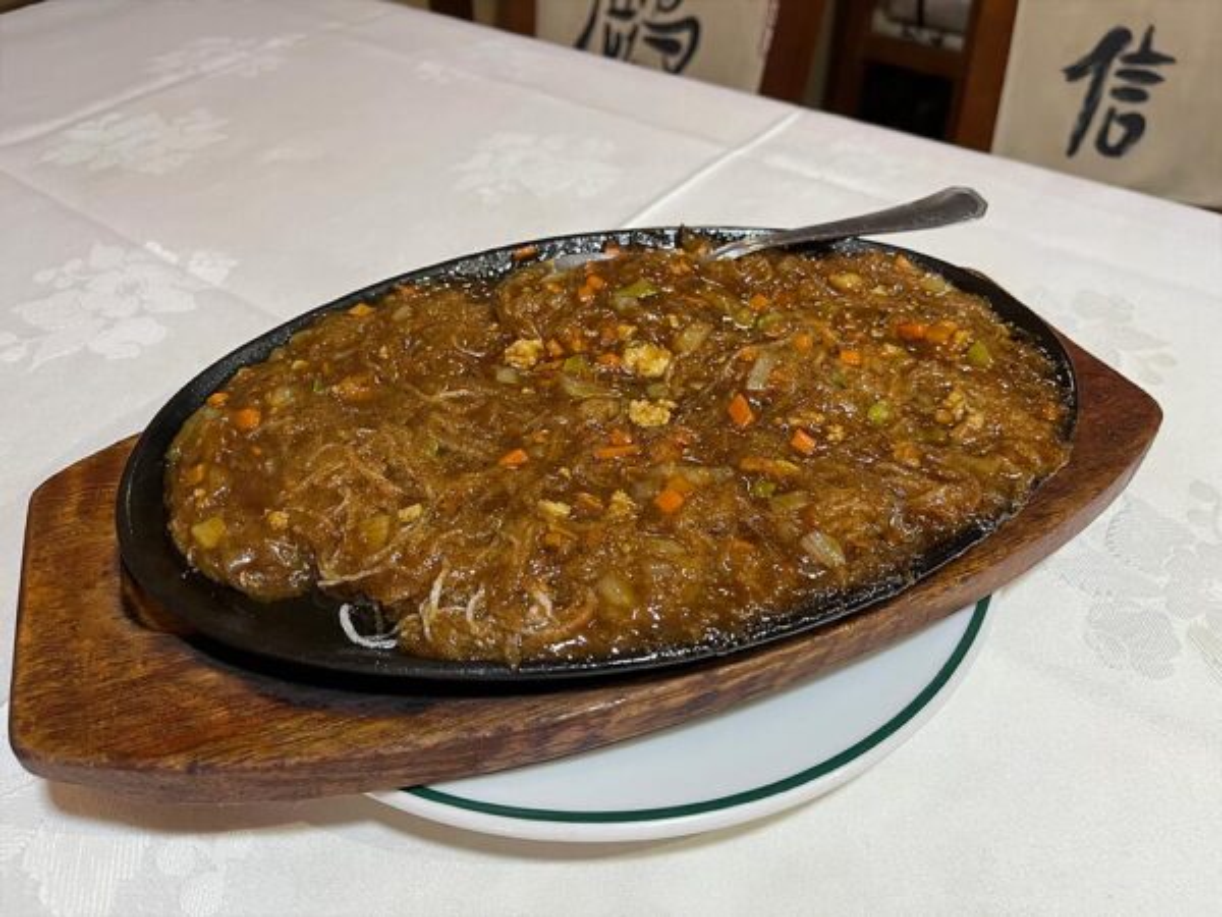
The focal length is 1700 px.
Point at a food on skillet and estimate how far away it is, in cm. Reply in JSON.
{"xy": [614, 451], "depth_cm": 49.8}
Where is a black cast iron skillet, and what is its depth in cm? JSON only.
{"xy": [314, 610], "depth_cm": 47.3}
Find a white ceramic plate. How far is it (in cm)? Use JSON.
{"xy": [721, 752], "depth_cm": 47.3}
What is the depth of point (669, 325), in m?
0.554
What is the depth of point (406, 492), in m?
0.493
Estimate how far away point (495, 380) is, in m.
0.539
